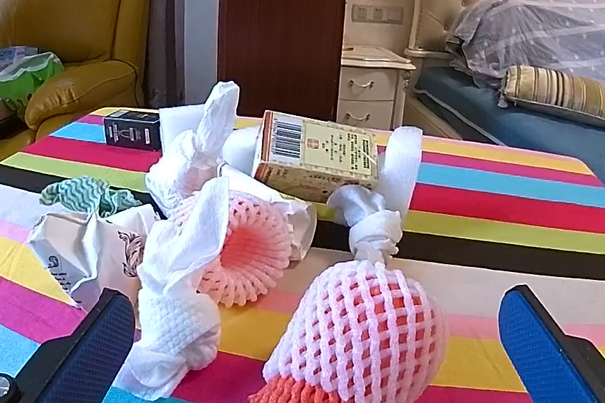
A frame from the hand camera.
Input: please estimate depth for the small black box near 125,129
(in cm)
Output: 52.8 cm
Input: For a two-finger grasp, how wide is the cardboard box near 304,159? (in cm)
Output: 6.7 cm
Input: Measure how far the yellow armchair near 81,13 and the cardboard box near 304,159 are from each other. (in cm)
Output: 162.2 cm
Input: What would a ruler say the cardboard box near 304,159 is, lengthwise? (in cm)
Output: 9.8 cm
